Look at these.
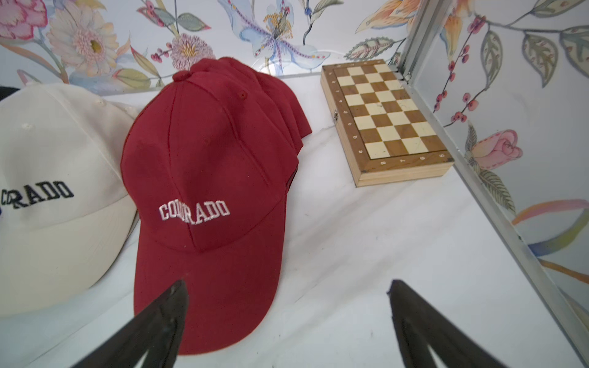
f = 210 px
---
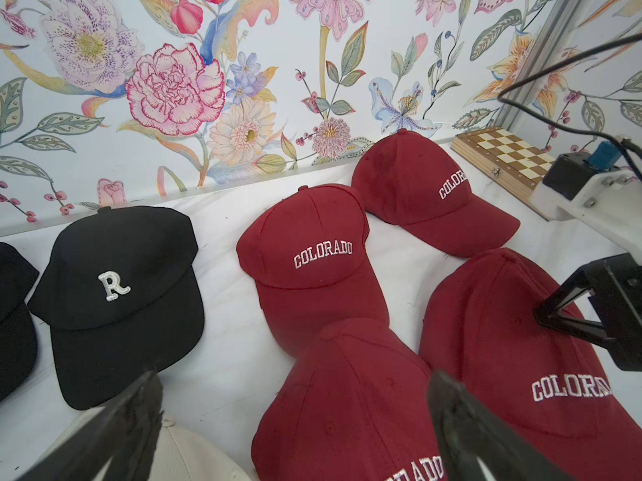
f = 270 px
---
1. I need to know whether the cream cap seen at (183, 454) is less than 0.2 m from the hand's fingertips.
Yes
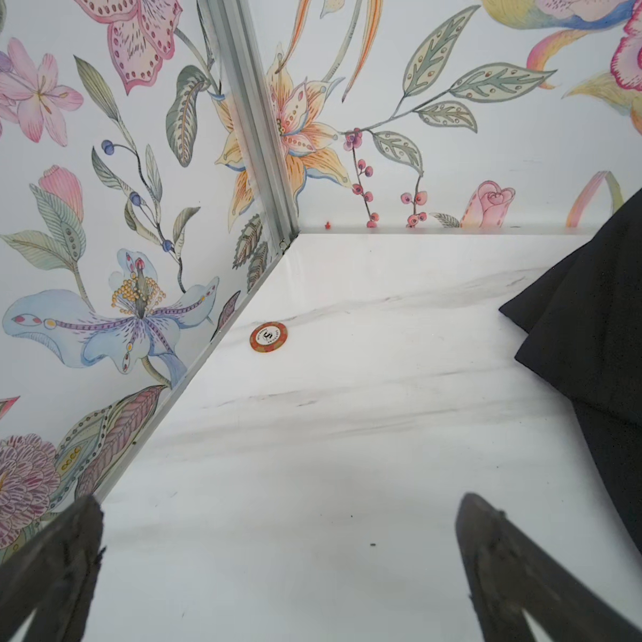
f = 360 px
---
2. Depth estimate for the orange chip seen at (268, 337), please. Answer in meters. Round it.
Approximately 0.36 m
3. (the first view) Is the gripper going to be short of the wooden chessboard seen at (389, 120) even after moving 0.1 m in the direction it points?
Yes
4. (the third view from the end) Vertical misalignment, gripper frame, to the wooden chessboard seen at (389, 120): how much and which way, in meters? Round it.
Up by 0.02 m
